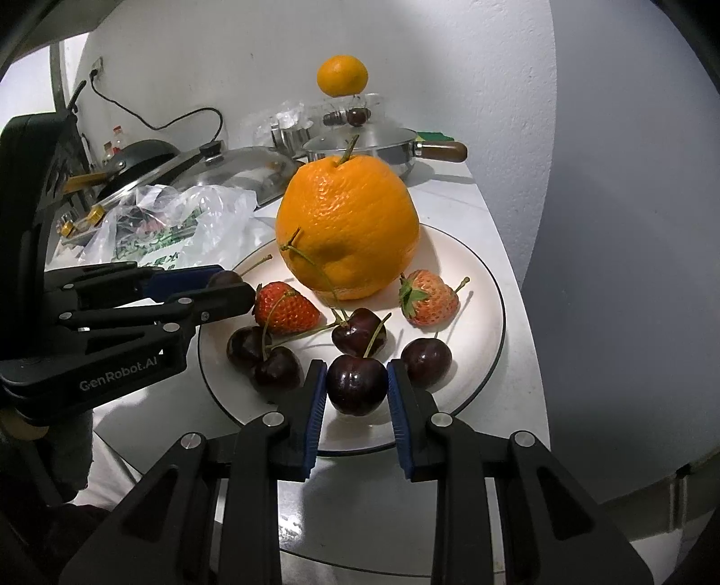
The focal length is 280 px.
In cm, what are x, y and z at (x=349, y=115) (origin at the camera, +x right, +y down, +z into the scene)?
(-0.9, -24.9, 32.7)

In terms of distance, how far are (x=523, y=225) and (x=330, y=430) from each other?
29.29 inches

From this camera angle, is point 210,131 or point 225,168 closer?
point 225,168

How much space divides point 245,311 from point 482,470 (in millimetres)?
142

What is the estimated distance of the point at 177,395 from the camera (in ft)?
0.512

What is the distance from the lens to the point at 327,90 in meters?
0.402

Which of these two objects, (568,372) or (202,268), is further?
(568,372)

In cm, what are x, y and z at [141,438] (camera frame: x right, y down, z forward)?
(-14.8, 9.8, 12.9)

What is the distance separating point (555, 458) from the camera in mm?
53

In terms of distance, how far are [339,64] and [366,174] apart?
407 mm

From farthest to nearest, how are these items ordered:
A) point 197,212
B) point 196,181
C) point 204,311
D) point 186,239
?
1. point 196,181
2. point 186,239
3. point 197,212
4. point 204,311

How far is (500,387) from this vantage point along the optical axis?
138mm

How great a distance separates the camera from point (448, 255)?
0.192m

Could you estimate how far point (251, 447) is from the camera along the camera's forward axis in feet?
0.208

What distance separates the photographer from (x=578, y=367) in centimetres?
29.6

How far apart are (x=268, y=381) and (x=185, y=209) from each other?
0.939 ft

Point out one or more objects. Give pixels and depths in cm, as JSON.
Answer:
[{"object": "dark cherry", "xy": [357, 383], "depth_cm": 10.9}, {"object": "white plate", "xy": [486, 324], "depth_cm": 14.1}]

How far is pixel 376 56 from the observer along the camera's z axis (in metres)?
0.443
